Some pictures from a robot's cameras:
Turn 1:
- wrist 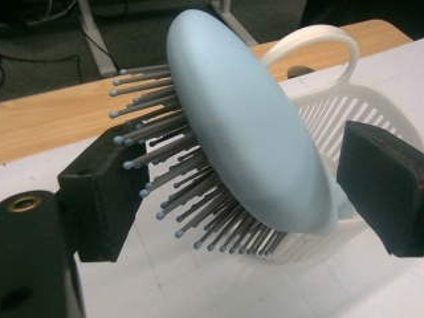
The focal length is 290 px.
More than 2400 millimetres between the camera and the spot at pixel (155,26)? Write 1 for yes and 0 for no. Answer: 0
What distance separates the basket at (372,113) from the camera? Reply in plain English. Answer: Close to 220 millimetres.
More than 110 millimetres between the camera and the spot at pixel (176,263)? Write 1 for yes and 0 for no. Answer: 1
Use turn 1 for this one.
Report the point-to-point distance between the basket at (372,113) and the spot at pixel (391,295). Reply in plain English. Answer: Approximately 144 millimetres.
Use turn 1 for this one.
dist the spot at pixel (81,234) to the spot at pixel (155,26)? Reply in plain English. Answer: approx 1639 millimetres
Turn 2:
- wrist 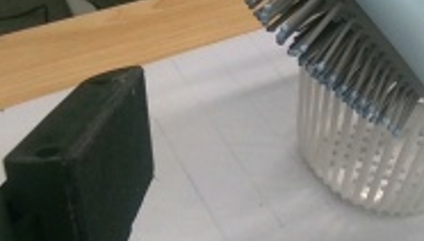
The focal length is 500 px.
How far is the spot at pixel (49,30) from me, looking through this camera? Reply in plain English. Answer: 405 millimetres.
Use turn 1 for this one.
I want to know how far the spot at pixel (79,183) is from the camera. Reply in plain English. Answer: Estimated at 74 millimetres.
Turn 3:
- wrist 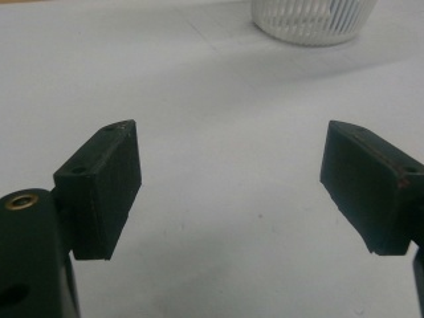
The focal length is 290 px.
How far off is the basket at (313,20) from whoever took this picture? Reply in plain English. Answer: Depth: 269 millimetres.
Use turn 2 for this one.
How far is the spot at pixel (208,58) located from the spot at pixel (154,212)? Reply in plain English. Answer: I get 128 millimetres.
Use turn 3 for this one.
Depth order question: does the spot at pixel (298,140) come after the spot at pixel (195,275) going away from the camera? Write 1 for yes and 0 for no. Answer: 1
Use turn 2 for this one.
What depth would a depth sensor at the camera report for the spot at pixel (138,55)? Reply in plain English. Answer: Close to 383 millimetres.
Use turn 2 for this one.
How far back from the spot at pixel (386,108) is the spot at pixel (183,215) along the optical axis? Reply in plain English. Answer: The spot at pixel (183,215) is 107 millimetres farther back.
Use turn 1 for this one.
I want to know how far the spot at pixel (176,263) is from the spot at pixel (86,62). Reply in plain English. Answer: ~1333 millimetres
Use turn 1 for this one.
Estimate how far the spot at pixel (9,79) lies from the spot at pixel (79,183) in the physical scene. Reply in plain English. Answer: About 1447 millimetres, straight-line.
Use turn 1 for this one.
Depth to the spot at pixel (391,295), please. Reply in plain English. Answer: Somewhere near 214 millimetres.
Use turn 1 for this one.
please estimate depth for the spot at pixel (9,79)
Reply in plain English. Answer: Somewhere near 1232 millimetres.
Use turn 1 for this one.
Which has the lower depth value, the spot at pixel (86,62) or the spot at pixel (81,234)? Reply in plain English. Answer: The spot at pixel (81,234).
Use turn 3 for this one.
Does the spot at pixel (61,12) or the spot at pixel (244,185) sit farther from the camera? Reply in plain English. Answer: Looks like the spot at pixel (61,12).
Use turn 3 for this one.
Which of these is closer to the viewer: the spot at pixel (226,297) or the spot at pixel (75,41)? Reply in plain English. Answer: The spot at pixel (226,297) is in front.
